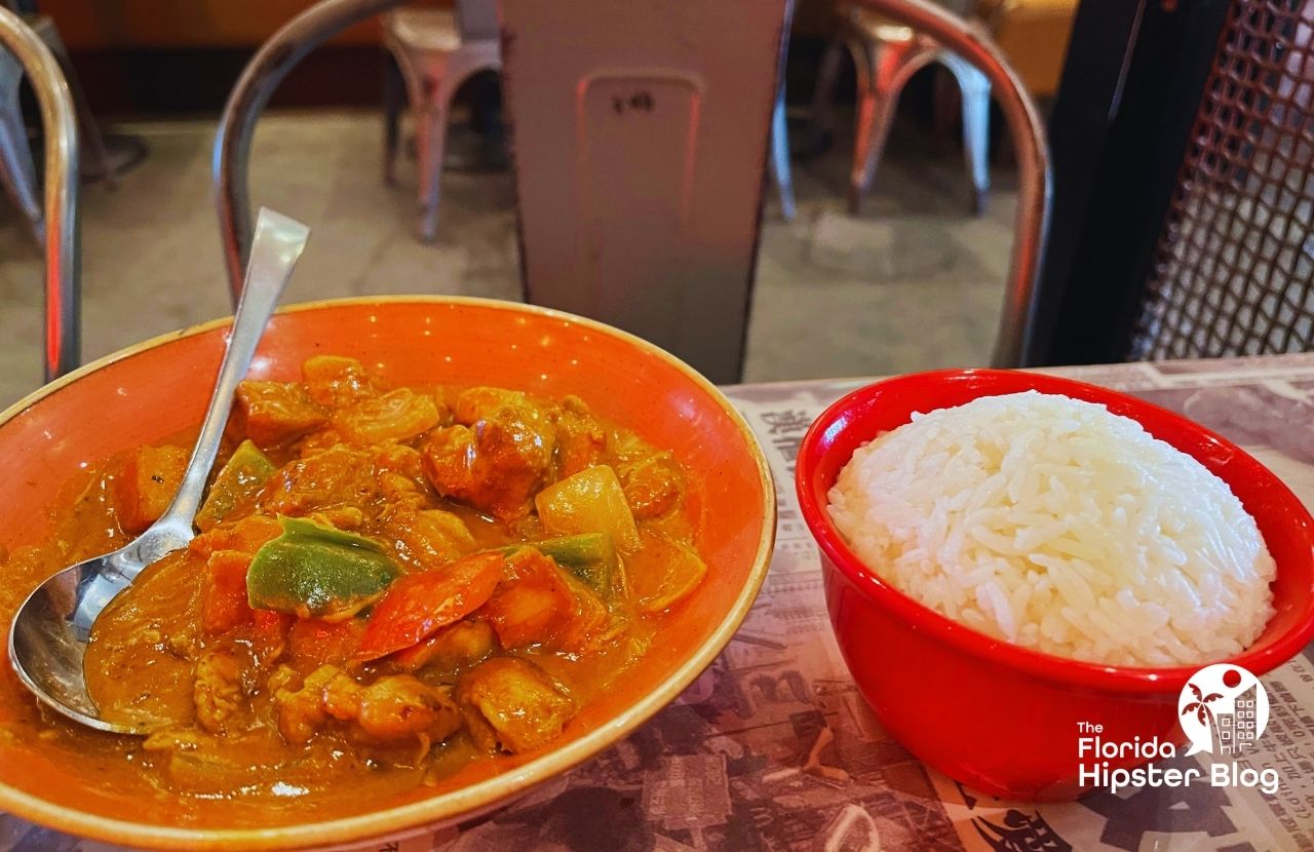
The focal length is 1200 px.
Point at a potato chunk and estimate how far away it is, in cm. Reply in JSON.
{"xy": [512, 705], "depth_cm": 31.0}
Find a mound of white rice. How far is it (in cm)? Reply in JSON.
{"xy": [1058, 533], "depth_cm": 32.4}
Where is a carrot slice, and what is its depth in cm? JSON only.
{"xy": [430, 604], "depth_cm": 33.3}
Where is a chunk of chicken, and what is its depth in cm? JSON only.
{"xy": [362, 706], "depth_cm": 30.8}
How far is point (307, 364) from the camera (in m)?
0.438
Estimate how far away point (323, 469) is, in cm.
39.7
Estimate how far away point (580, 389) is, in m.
0.445
